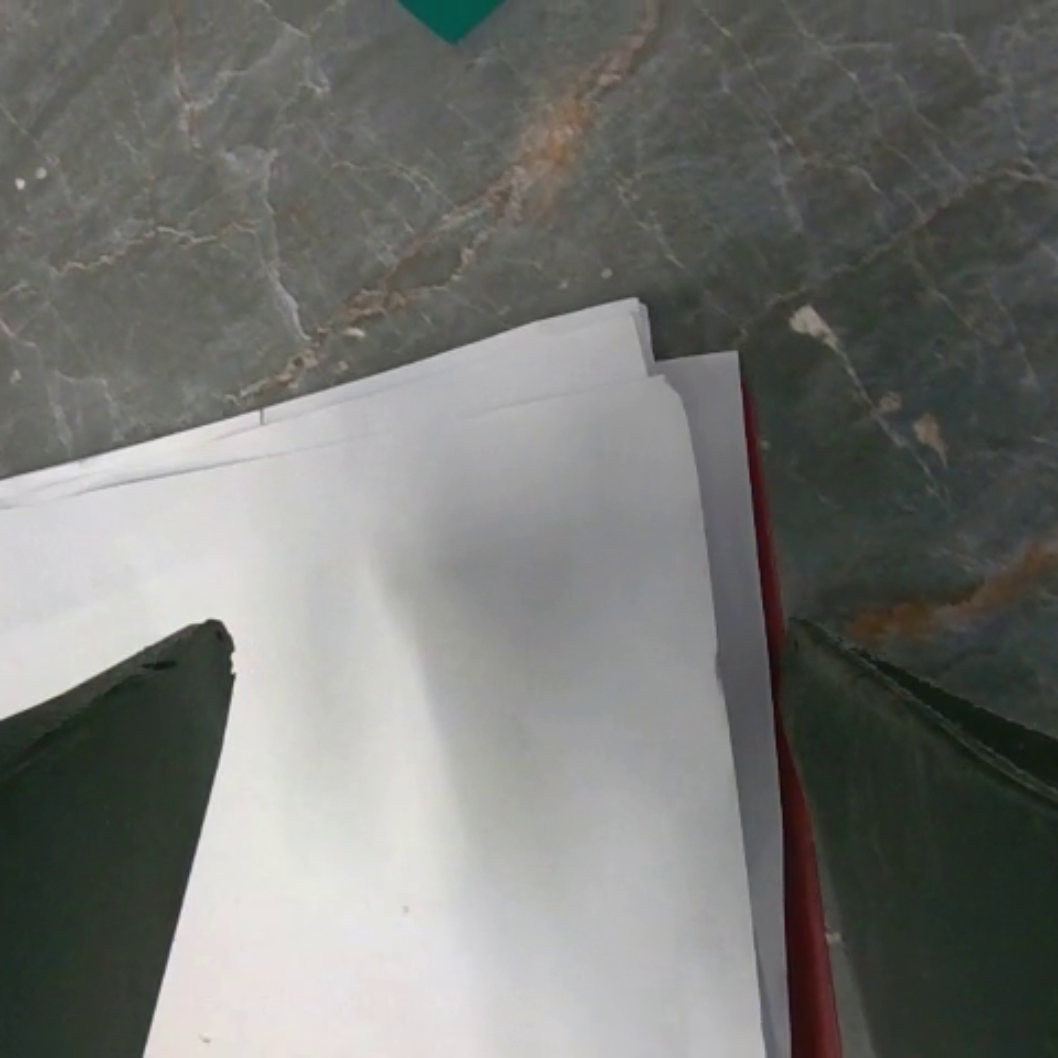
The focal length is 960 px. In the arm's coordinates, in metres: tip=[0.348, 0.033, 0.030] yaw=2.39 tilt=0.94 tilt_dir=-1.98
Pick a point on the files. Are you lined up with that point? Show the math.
Files: pixel (461, 662)
Where the gripper would land if it went straight down: (557, 626)
Offset right in the image ≈ -0.019 m
Offset up in the image ≈ -0.009 m
Image right, in the arm's axes = (cos(yaw), sin(yaw)) = (cos(2.39), sin(2.39)) = (-0.731, 0.683)
Image up, in the arm's axes = (-sin(yaw), cos(yaw)) = (-0.683, -0.731)
Move = offset right · image right + offset up · image up = -0.019 · (-0.731, 0.683) + (-0.009) · (-0.683, -0.731) = (0.020, -0.006) m
New position = tip + move = (0.348, 0.033) + (0.020, -0.006) = (0.368, 0.027) m
Distance to move = √(0.020² + (-0.006)²) = 0.021 m
Lined up (within 0.02 m)? 0.021 ≥ 0.02, so no
